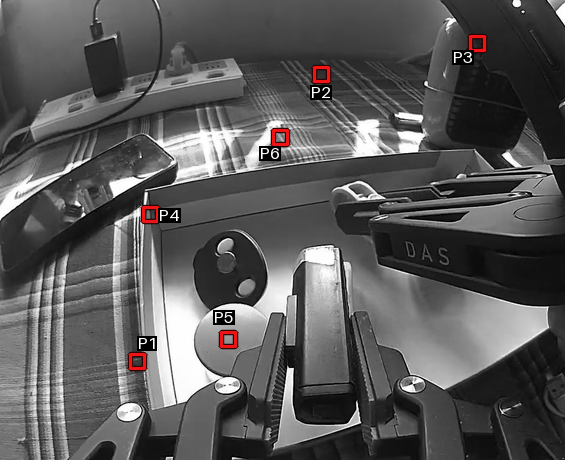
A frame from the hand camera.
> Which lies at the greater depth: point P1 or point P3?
point P1
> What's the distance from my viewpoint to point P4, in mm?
about 178 millimeters
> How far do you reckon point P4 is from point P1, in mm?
about 81 millimeters
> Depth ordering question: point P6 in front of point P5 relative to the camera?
nope
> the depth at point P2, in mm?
about 405 millimeters
